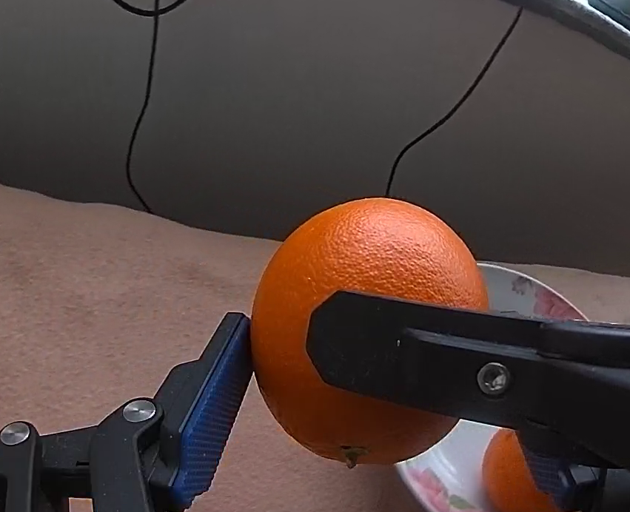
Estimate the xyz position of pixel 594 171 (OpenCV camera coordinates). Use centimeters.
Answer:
(33.0, -9.4, 45.7)

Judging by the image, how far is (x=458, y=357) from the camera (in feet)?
0.224

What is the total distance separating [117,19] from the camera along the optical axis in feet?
0.951

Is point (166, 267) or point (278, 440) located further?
point (166, 267)

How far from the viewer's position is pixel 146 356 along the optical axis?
0.206m

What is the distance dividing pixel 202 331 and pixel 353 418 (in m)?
0.147

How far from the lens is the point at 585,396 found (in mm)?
51

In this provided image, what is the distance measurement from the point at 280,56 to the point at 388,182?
16.4 centimetres

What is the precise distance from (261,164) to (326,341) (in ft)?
1.080

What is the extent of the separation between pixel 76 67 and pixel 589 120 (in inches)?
19.62

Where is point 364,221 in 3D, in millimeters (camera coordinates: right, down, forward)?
(12, -8, 109)

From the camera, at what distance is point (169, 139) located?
0.371 m

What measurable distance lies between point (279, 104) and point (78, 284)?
0.724 feet

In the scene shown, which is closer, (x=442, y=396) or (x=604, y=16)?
(x=442, y=396)

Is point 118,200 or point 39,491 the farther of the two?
point 118,200

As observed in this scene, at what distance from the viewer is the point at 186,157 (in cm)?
38.8

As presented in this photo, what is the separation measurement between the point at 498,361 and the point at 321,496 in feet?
0.513

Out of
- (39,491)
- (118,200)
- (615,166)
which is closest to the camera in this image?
(39,491)

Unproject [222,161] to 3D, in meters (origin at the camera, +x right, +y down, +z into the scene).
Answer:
(-0.084, -0.082, 0.393)

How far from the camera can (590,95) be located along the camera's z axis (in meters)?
0.377

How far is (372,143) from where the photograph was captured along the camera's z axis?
39.4 centimetres

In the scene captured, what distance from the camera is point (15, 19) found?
0.276m

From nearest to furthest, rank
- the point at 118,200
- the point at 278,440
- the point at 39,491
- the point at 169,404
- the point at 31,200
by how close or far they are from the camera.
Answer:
the point at 39,491, the point at 169,404, the point at 278,440, the point at 31,200, the point at 118,200
